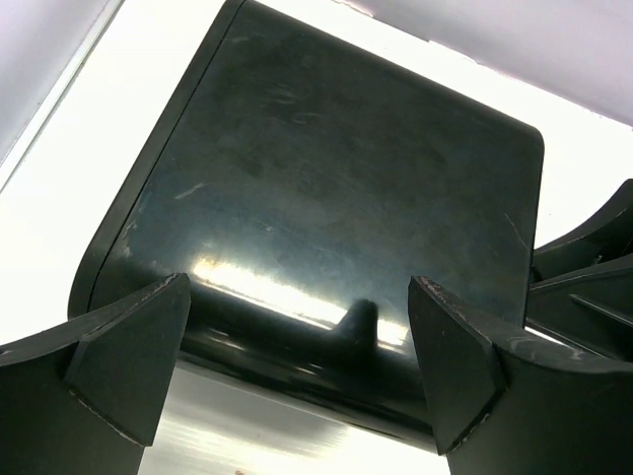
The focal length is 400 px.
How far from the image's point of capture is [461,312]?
104 mm

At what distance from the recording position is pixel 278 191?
17.5cm

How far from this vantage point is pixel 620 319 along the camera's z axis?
0.205 m

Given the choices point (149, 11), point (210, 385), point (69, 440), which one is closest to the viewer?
point (69, 440)

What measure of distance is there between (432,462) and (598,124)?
0.468m

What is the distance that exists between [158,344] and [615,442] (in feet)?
0.366

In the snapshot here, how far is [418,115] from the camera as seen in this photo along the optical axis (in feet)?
0.680

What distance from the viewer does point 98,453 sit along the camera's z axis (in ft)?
0.289

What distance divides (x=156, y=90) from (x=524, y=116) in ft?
1.389

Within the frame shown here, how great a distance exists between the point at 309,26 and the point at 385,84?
5.2 cm

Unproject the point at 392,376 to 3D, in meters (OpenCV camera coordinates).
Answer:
(0.031, 0.057, 0.165)

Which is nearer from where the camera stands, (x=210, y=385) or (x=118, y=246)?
(x=118, y=246)

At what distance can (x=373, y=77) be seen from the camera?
208mm

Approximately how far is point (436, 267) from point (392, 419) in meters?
0.069

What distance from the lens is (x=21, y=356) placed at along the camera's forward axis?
0.071 m

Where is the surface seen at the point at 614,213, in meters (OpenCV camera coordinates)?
(0.180, -0.014, 0.240)

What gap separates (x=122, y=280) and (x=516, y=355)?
13.4cm

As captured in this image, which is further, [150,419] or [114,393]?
[150,419]

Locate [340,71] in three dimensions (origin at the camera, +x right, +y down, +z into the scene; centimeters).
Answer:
(1.2, -8.5, 20.4)

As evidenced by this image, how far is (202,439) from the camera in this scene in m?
0.300

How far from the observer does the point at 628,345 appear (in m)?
0.211

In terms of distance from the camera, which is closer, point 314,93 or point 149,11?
point 314,93

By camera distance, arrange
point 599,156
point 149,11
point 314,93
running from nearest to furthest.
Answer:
point 314,93 < point 149,11 < point 599,156
